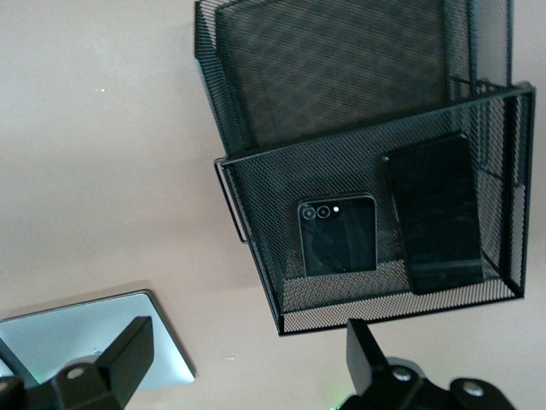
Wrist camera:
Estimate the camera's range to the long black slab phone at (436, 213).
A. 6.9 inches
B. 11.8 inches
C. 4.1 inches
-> B.
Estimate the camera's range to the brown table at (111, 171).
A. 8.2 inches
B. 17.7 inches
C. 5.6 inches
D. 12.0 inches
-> B.
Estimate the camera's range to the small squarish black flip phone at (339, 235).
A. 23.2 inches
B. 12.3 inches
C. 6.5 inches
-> B.
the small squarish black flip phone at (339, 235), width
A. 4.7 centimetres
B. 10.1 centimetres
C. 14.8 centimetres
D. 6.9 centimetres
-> D.
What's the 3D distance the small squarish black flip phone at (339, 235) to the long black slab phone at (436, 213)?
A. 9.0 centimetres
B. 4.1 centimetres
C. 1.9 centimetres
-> A.
